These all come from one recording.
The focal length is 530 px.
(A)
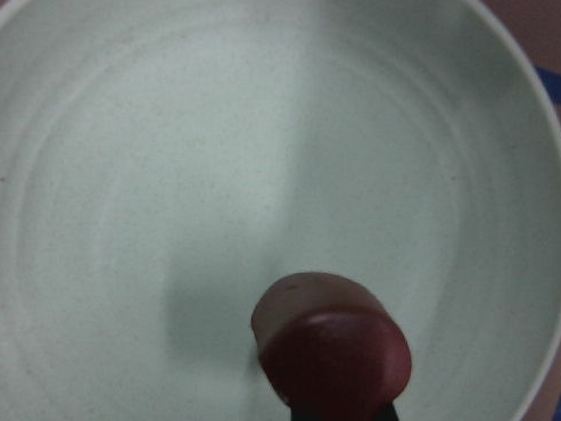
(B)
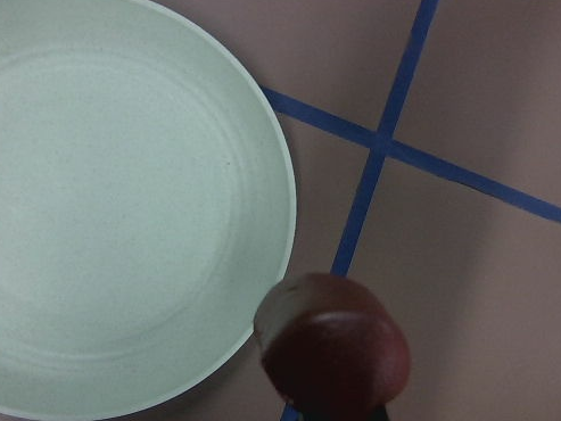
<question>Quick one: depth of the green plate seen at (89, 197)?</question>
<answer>Roughly 26.4 cm.</answer>
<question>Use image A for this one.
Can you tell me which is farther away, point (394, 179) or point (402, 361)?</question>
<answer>Point (394, 179), I'd say.</answer>
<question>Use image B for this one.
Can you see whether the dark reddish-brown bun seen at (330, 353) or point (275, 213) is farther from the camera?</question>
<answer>Point (275, 213) sits farther back.</answer>
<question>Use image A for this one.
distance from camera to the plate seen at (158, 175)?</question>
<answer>It's about 16.7 cm away.</answer>
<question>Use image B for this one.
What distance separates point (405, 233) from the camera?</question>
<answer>I'd estimate 30.3 cm.</answer>
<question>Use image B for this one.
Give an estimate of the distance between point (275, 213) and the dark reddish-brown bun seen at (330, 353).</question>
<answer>Straight line: 13.7 cm.</answer>
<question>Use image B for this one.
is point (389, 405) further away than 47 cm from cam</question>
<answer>No</answer>
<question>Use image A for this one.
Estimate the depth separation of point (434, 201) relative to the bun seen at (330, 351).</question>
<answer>Roughly 4.6 cm.</answer>
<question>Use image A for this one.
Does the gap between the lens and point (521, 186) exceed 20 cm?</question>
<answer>No</answer>
